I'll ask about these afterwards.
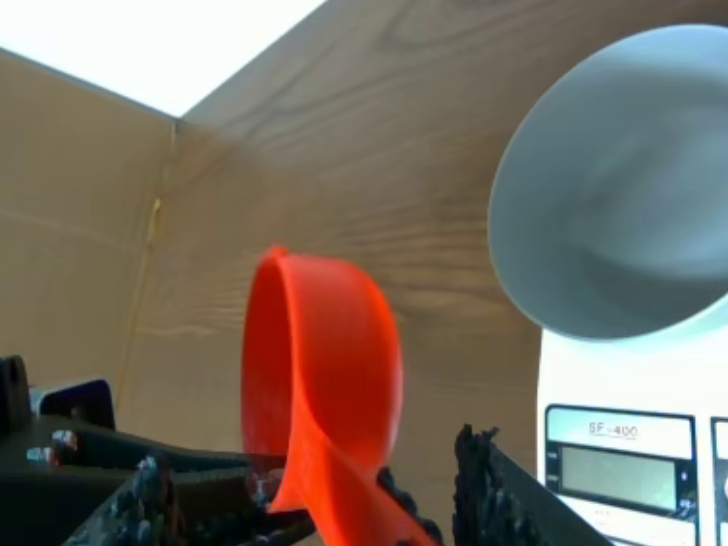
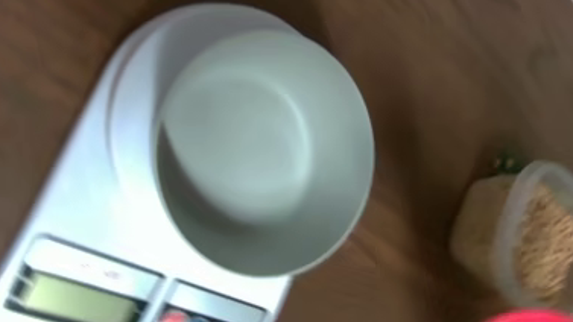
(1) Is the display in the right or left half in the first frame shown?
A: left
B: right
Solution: B
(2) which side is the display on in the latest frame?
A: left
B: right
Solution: A
